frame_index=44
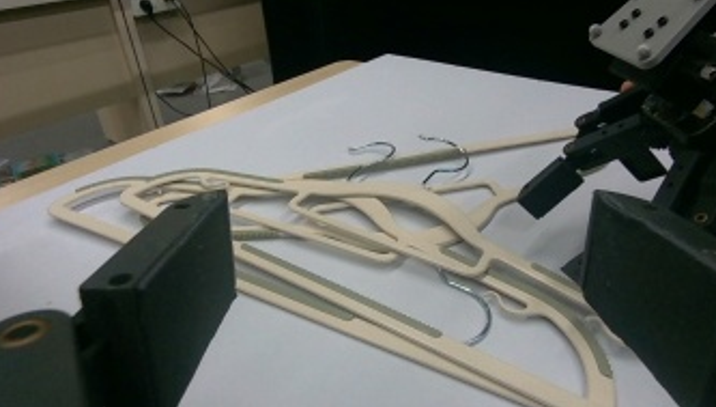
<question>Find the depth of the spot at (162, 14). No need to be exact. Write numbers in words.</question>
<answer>One hundred fifty-six centimetres.</answer>
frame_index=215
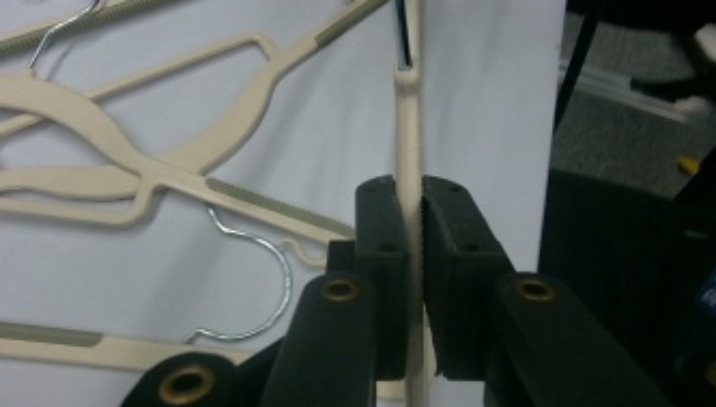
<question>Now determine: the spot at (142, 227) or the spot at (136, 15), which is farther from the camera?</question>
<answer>The spot at (136, 15).</answer>
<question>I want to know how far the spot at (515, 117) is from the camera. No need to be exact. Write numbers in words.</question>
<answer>Twenty-seven centimetres.</answer>
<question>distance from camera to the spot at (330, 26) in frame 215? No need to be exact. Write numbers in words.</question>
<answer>Twenty-nine centimetres.</answer>
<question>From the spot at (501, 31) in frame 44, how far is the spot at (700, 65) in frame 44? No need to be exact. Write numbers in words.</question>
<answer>Ninety-three centimetres.</answer>
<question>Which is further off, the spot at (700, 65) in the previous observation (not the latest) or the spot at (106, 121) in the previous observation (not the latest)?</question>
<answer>The spot at (106, 121) in the previous observation (not the latest).</answer>
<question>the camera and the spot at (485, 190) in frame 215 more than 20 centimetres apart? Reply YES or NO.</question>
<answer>YES.</answer>
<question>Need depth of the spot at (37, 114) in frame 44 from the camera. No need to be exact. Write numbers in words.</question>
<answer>One hundred forty-seven centimetres.</answer>
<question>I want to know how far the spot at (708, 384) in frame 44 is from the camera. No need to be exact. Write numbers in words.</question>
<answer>Seven centimetres.</answer>
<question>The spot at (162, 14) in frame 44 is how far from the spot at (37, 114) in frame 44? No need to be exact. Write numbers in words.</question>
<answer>Fifty-one centimetres.</answer>
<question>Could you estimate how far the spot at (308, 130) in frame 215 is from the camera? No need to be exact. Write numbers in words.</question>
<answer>Twenty-five centimetres.</answer>
